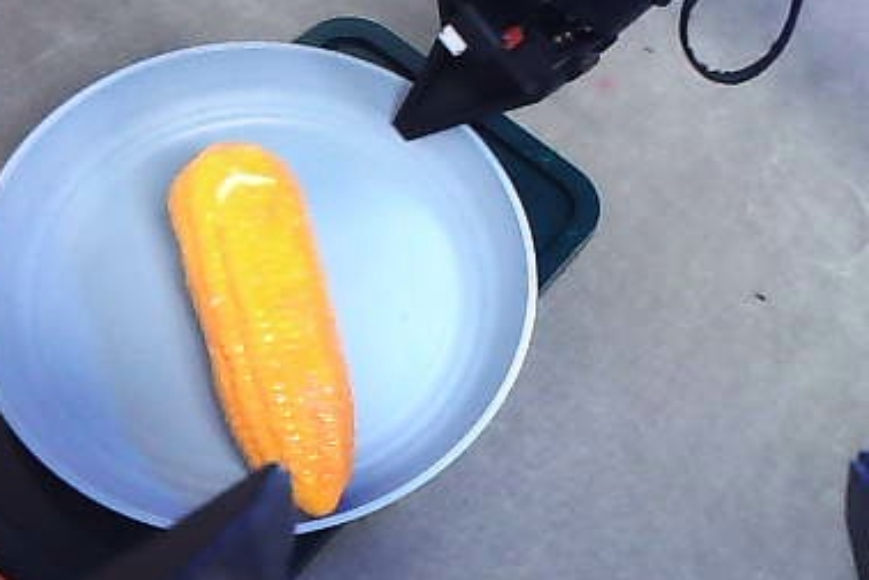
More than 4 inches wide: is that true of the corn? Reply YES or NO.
NO
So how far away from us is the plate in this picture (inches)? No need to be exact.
15 inches or so.
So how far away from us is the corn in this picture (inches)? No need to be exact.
16 inches from the camera.
